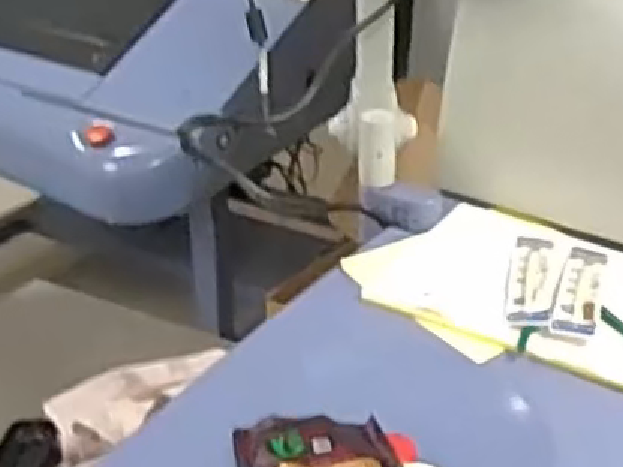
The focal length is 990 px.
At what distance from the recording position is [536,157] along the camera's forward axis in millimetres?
1047

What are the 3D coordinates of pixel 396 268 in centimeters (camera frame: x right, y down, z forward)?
(8.7, 3.5, 99.5)

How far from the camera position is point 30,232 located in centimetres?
276.4

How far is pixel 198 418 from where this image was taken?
85.6 centimetres

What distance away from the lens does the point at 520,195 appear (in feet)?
3.501

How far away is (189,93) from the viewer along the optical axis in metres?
1.667

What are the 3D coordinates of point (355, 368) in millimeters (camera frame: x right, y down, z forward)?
(41, 120, 881)

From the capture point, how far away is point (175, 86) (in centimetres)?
168.6

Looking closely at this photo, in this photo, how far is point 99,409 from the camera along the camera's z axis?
47.40 inches

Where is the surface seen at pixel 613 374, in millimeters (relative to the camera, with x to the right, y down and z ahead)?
(268, 126, 847)

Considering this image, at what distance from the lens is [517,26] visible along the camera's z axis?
1002 millimetres
